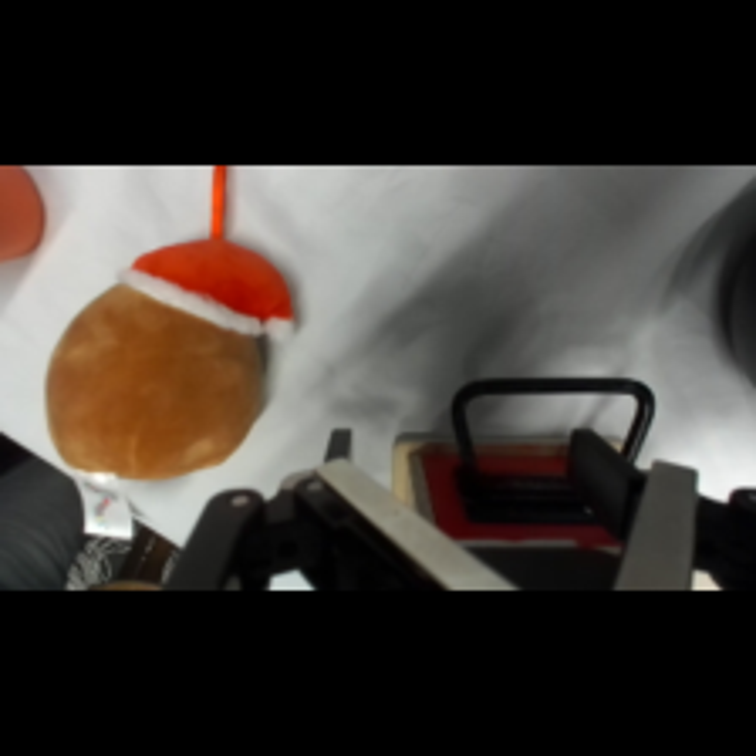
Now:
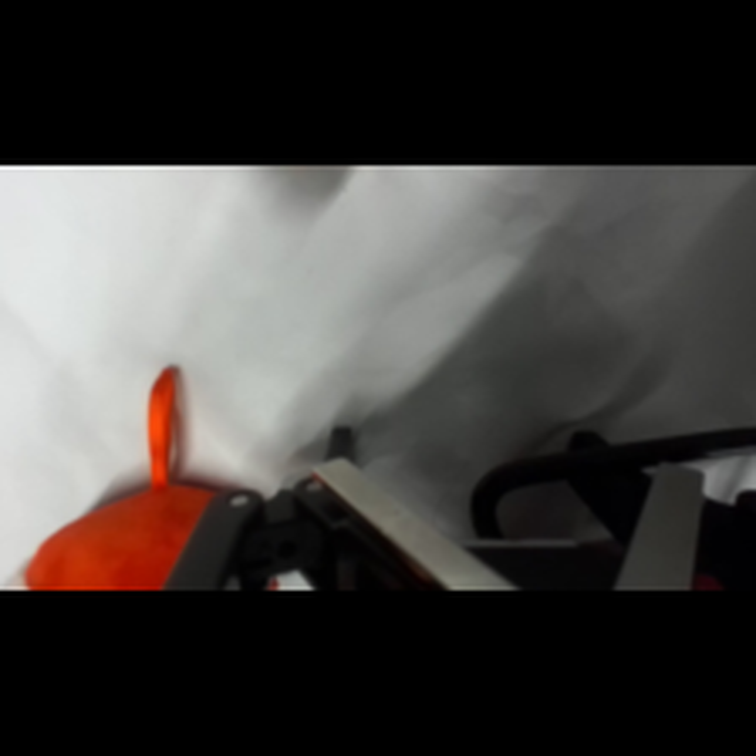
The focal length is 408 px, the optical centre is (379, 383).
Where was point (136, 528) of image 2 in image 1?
[206, 252]
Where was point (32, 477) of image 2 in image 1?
[114, 238]
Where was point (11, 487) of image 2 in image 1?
[97, 246]
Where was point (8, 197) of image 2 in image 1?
out of view
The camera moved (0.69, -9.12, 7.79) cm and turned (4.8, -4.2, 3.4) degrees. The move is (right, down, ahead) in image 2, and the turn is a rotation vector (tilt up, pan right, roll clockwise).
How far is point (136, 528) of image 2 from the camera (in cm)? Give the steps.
Match in image 1: (206, 252)
Lens distortion: small
Corrected for the turn = (206, 252) rotated by (-4.8, 4.2, -3.4) degrees = (238, 301)
Parallax in y = 301 - 528 = -227 px
Pixels from centre = 301 - 383 = -82 px
Depth = (focal length · move down - pixels from centre · move ahead) / parallax = (408 · (-9.12) - (-82) · 7.79) / (-227) = (-3720.96 - (-638.78)) / (-227) = -3082.18 / (-227) = 13.6 cm
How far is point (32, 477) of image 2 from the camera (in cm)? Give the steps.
Match in image 1: (114, 238)
Lens distortion: small
Corrected for the turn = (114, 238) rotated by (-4.8, 4.2, -3.4) degrees = (154, 295)
Parallax in y = 295 - 477 = -182 px
Pixels from centre = 295 - 383 = -88 px
Depth = (focal length · move down - pixels from centre · move ahead) / parallax = (408 · (-9.12) - (-88) · 7.79) / (-182) = (-3720.96 - (-685.52)) / (-182) = -3035.44 / (-182) = 16.7 cm
